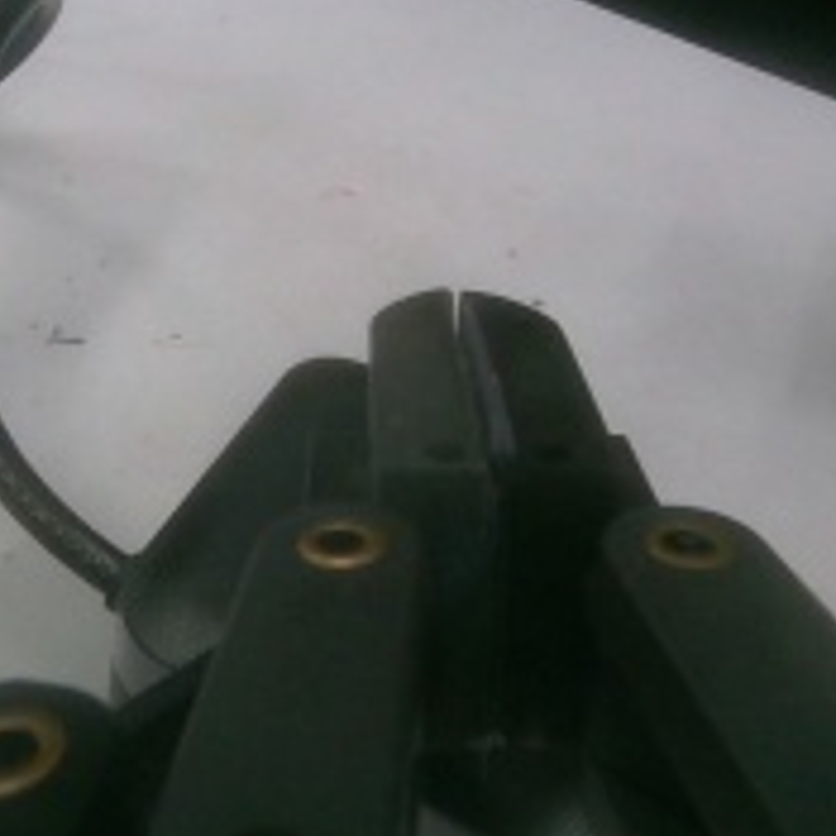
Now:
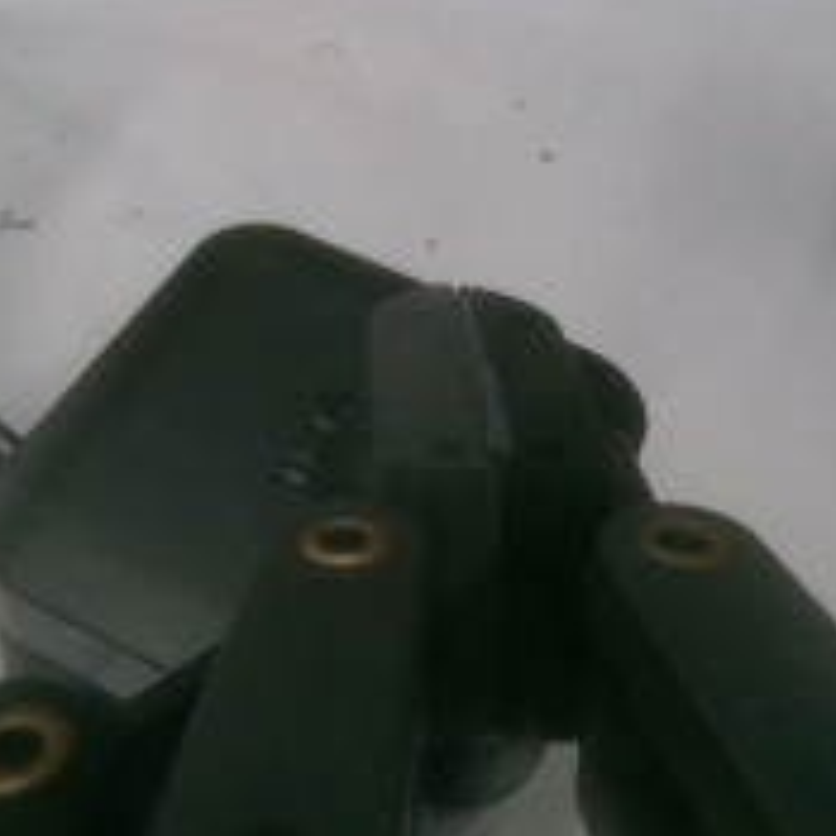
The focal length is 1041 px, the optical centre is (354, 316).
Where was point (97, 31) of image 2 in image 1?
[134, 165]
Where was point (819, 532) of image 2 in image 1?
hidden
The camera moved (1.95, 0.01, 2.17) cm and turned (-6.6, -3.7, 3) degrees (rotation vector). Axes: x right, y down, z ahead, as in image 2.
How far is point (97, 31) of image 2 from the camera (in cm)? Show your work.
Same point in image 1: (134, 165)
Lens distortion: small
With the camera's turn undone = (134, 165) rotated by (6.6, 3.7, -3) degrees = (188, 53)
Shift in x = 188 - 97 = 91 px
Pixels from centre = 188 - 354 = -166 px
Depth = (focal length * move right - pixels from centre * move ahead) / shift = (1041 * 1.95 - (-166) * 2.17) / 91 = (2029.95 - (-360.22)) / 91 = 2390.17 / 91 = 26.3 cm
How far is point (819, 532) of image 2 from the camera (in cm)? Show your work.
Same point in image 1: hidden, so can't triangulate
Depth by eye: about 18.5 cm
